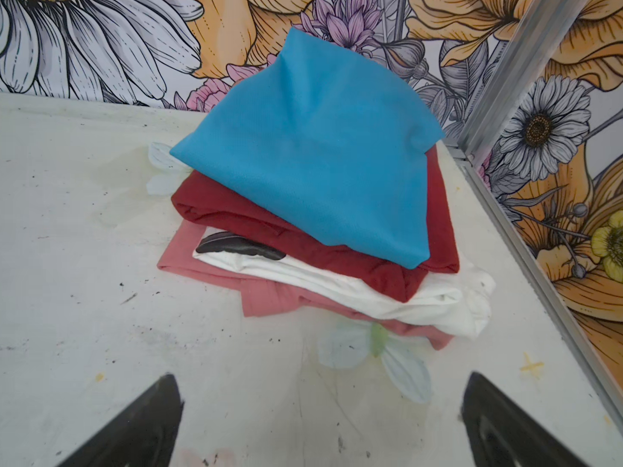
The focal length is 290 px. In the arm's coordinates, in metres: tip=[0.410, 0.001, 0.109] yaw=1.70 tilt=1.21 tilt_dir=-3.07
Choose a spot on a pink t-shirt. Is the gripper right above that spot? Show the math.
Pink t-shirt: pixel (270, 302)
Going straight down, the gripper lands at: (293, 442)
Gap right in the image ≈ -0.023 m
Gap up in the image ≈ 0.081 m
Image right, in the arm's axes = (cos(yaw), sin(yaw)) = (cos(1.70), sin(1.70)) = (-0.129, 0.992)
Image up, in the arm's axes = (-sin(yaw), cos(yaw)) = (-0.992, -0.129)
Move = gap right × image right + gap up × image up = -0.023 × (-0.129, 0.992) + 0.081 × (-0.992, -0.129) = (-0.077, -0.033) m
Goal = tip + move = (0.410, 0.001) + (-0.077, -0.033) = (0.333, -0.032) m
Length of the move = √((-0.077)² + (-0.033)²) = 0.084 m
Lined up (within 0.02 m)? 0.084 ≥ 0.02, so no
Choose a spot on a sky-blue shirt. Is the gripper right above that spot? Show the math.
Sky-blue shirt: pixel (319, 145)
Going straight down, the gripper lands at: (293, 442)
Gap right in the image ≈ 0.004 m
Gap up in the image ≈ 0.162 m
Image right, in the arm's axes = (cos(yaw), sin(yaw)) = (cos(1.70), sin(1.70)) = (-0.129, 0.992)
Image up, in the arm's axes = (-sin(yaw), cos(yaw)) = (-0.992, -0.129)
Move = gap right × image right + gap up × image up = 0.004 × (-0.129, 0.992) + 0.162 × (-0.992, -0.129) = (-0.161, -0.017) m
Goal = tip + move = (0.410, 0.001) + (-0.161, -0.017) = (0.249, -0.016) m
Length of the move = √((-0.161)² + (-0.017)²) = 0.162 m
Lined up (within 0.02 m)? 0.162 ≥ 0.02, so no
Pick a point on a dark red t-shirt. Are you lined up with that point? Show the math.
Dark red t-shirt: pixel (230, 212)
Going straight down, the gripper lands at: (293, 442)
Gap right in the image ≈ -0.059 m
Gap up in the image ≈ 0.128 m
Image right, in the arm's axes = (cos(yaw), sin(yaw)) = (cos(1.70), sin(1.70)) = (-0.129, 0.992)
Image up, in the arm's axes = (-sin(yaw), cos(yaw)) = (-0.992, -0.129)
Move = gap right × image right + gap up × image up = -0.059 × (-0.129, 0.992) + 0.128 × (-0.992, -0.129) = (-0.119, -0.075) m
Goal = tip + move = (0.410, 0.001) + (-0.119, -0.075) = (0.291, -0.074) m
Length of the move = √((-0.119)² + (-0.075)²) = 0.141 m
Lined up (within 0.02 m)? 0.141 ≥ 0.02, so no
